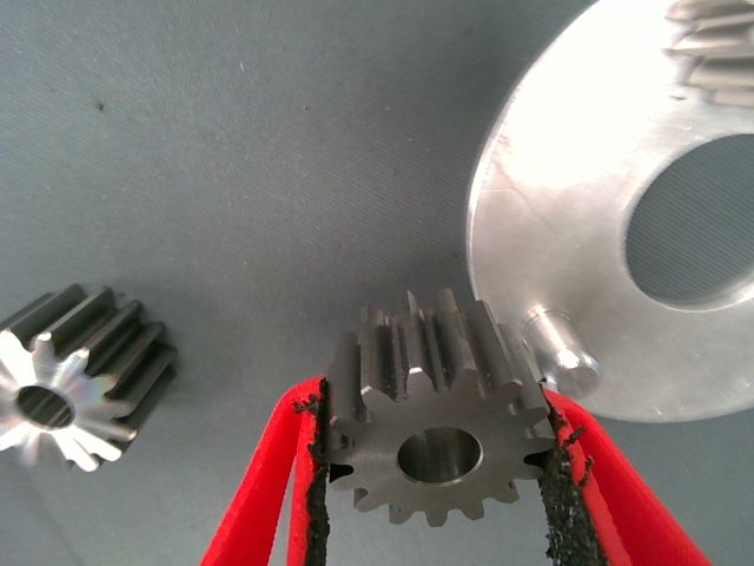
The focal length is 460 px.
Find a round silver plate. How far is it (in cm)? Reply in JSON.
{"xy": [601, 117], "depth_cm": 11.6}
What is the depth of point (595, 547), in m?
0.066
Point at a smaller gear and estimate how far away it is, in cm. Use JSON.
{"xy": [85, 370], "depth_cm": 12.3}
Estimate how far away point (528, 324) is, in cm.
14.1
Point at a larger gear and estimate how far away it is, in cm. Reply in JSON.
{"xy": [438, 407], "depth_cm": 7.7}
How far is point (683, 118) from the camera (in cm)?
11.7
